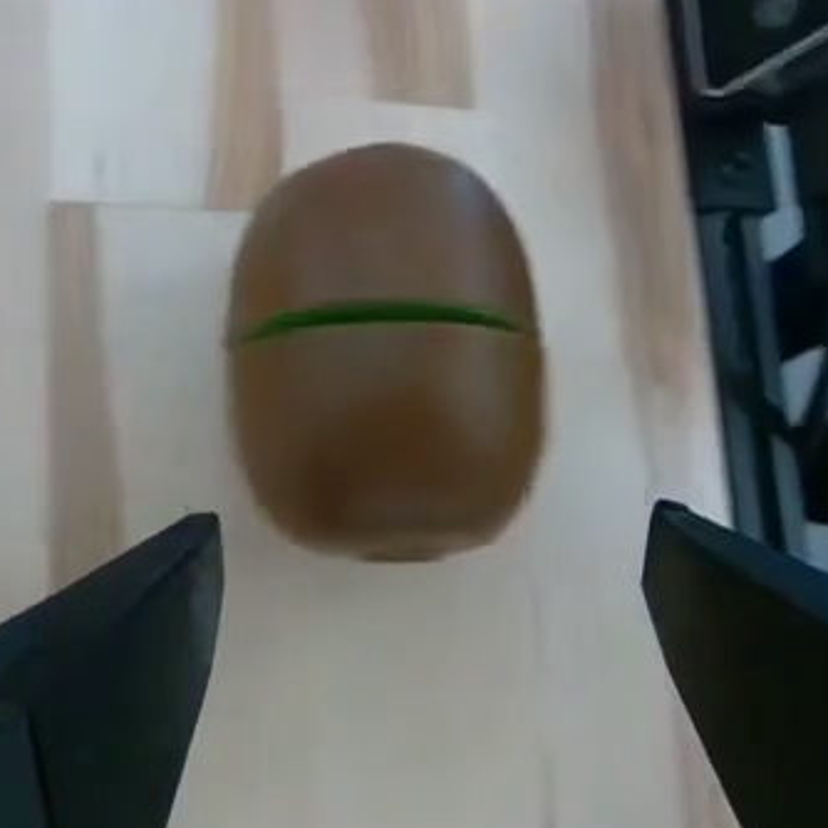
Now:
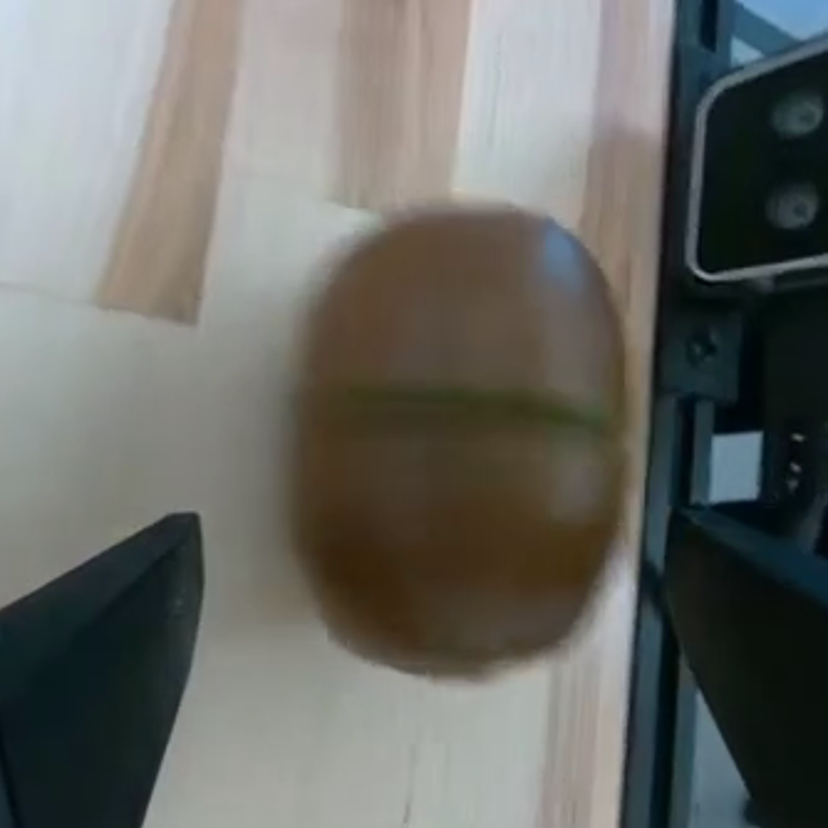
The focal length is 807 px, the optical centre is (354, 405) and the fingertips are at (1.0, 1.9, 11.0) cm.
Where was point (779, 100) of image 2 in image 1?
out of view
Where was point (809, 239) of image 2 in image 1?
[794, 27]
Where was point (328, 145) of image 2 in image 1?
[361, 58]
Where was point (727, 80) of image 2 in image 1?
out of view
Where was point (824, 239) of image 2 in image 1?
[806, 21]
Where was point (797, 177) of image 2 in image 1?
out of view
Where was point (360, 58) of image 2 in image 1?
out of view
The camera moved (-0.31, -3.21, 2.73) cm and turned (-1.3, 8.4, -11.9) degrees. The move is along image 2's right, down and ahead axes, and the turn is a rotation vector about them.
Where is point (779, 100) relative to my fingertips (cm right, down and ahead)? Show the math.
In image 1: out of view, so can't triangulate
Depth ≈ 15.1 cm
Right of the camera = (x - centre x) * depth / focal length = (779 - 354) * 15.1 / 807 = 8.0 cm
Down from the camera = (y - centre y) * depth / focal length = (100 - 405) * 15.1 / 807 = -5.7 cm
From the fingertips = (right, down, depth) - fingertips = (8.0, -5.7, 15.1) - (1.0, 1.9, 11.0) = (7.0, -7.6, 4.1) cm
Between the fingers? no
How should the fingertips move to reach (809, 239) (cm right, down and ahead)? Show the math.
In image 1: (794, 27)
Lens distortion: small
Without the rotation = (794, 27) rotated by (1.3, -8.4, 11.9) degrees = (719, 114)
Parallax in y = 114 - 239 = -125 px
Pixels from centre = 114 - 405 = -291 px
Depth = (focal length * move down - pixels from centre * move ahead) / parallax = (807 * (-3.21) - (-291) * 2.73) / (-125) = (-2590.47 - (-794.43)) / (-125) = -1796.04 / (-125) = 14.4 cm
Right of the camera = (x - centre x) * depth / focal length = (809 - 354) * 14.4 / 807 = 8.1 cm
Down from the camera = (y - centre y) * depth / focal length = (239 - 405) * 14.4 / 807 = -3.0 cm
From the fingertips = (right, down, depth) - fingertips = (8.1, -3.0, 14.4) - (1.0, 1.9, 11.0) = (7.1, -4.9, 3.4) cm
Between the fingers? no
